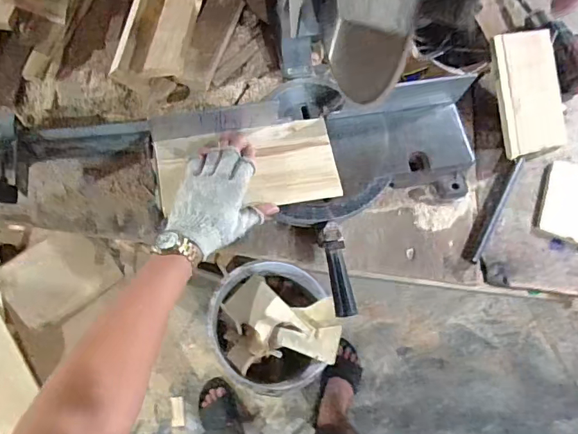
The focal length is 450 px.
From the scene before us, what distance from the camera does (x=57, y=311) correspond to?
124.6 centimetres

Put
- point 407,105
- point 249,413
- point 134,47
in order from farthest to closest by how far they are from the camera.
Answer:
1. point 249,413
2. point 407,105
3. point 134,47

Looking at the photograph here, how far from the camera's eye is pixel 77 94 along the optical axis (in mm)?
642

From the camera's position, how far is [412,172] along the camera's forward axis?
26.90 inches

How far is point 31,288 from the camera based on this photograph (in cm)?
121.2

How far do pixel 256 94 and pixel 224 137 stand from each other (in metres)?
0.087

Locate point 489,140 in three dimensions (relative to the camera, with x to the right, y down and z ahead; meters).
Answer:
(0.312, -0.122, 0.759)

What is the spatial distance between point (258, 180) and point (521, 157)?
413mm

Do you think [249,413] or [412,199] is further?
[249,413]

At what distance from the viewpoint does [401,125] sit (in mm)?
681

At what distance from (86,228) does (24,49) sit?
0.289 meters

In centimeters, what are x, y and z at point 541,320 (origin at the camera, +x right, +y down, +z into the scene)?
(73.5, 30.2, 145.5)

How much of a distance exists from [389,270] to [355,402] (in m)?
0.767

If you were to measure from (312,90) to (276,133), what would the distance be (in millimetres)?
87

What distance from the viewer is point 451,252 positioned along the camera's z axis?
2.295ft

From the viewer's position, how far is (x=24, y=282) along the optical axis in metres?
1.201

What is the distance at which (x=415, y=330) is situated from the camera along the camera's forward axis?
4.668 feet

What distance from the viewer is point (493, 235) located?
709 millimetres

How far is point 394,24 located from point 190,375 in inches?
47.18

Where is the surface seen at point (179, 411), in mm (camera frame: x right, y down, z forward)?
(-312, 550, 1270)

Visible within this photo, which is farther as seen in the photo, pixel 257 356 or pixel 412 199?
pixel 257 356

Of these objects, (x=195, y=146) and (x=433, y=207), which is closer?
(x=195, y=146)

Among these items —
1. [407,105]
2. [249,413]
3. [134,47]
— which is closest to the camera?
[134,47]
